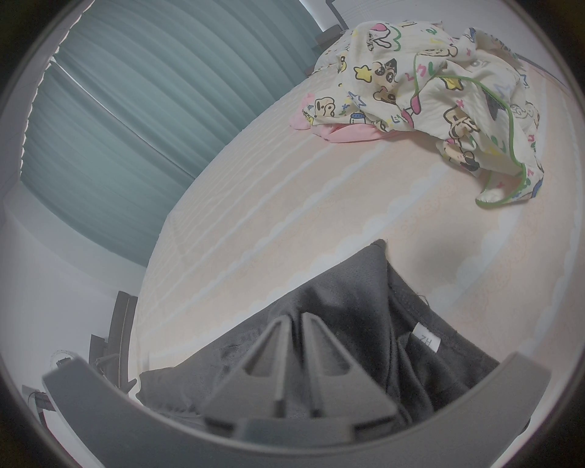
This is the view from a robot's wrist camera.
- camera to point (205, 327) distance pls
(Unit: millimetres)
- 190 mm
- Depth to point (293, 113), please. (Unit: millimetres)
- 427 mm
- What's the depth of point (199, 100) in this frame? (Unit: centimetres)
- 90.7 cm
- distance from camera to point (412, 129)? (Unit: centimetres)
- 13.0 cm
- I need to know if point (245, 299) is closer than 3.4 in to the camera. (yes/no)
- No
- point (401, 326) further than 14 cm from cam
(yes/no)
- No
